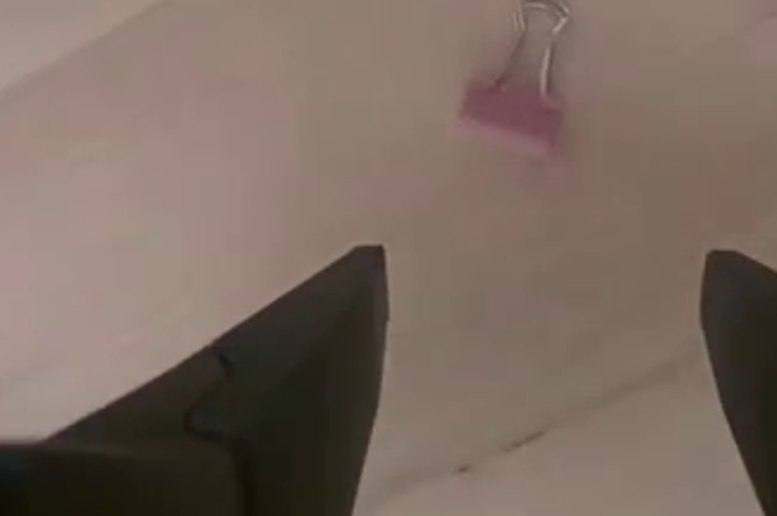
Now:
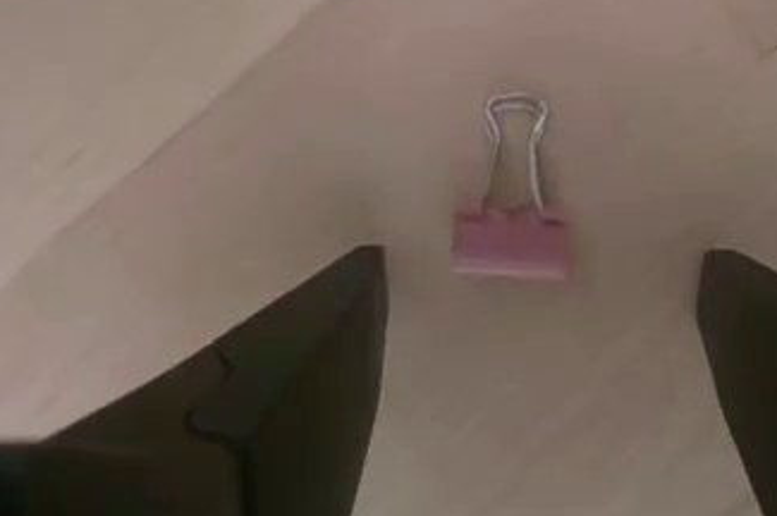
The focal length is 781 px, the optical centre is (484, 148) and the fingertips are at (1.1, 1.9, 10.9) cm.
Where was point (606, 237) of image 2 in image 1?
[593, 131]
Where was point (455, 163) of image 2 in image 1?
[481, 41]
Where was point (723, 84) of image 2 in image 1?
[719, 33]
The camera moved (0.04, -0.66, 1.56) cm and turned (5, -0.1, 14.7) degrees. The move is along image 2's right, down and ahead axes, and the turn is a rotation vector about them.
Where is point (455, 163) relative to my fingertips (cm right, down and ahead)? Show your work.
Match in image 1: (481, 41)
Lens distortion: small
Corrected for the turn = (481, 41) rotated by (-5, 0.1, -14.7) degrees = (464, 113)
Shift in y = 113 - 163 = -50 px
Pixels from centre = 113 - 148 = -35 px
Depth = (focal length * move down - pixels from centre * move ahead) / shift = (781 * (-0.66) - (-35) * 1.56) / (-50) = (-515.46 - (-54.6)) / (-50) = -460.86 / (-50) = 9.2 cm
Right of the camera = (x - centre x) * depth / focal length = (455 - 484) * 9.2 / 781 = -0.3 cm
Down from the camera = (y - centre y) * depth / focal length = (163 - 148) * 9.2 / 781 = 0.2 cm
From the fingertips = (right, down, depth) - fingertips = (-0.3, 0.2, 9.2) - (1.1, 1.9, 10.9) = (-1.4, -1.7, -1.7) cm
Would closing now pinch that exact spot? no
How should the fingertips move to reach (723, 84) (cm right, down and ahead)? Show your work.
Match in image 1: (719, 33)
Lens distortion: small
Corrected for the turn = (719, 33) rotated by (-5, 0.1, -14.7) degrees = (690, 46)
Shift in y = 46 - 84 = -38 px
Pixels from centre = 46 - 148 = -102 px
Depth = (focal length * move down - pixels from centre * move ahead) / shift = (781 * (-0.66) - (-102) * 1.56) / (-38) = (-515.46 - (-159.12)) / (-38) = -356.34 / (-38) = 9.4 cm
Right of the camera = (x - centre x) * depth / focal length = (723 - 484) * 9.4 / 781 = 2.9 cm
Down from the camera = (y - centre y) * depth / focal length = (84 - 148) * 9.4 / 781 = -0.8 cm
From the fingertips = (right, down, depth) - fingertips = (2.9, -0.8, 9.4) - (1.1, 1.9, 10.9) = (1.8, -2.7, -1.5) cm
Would closing now pinch that exact spot? no
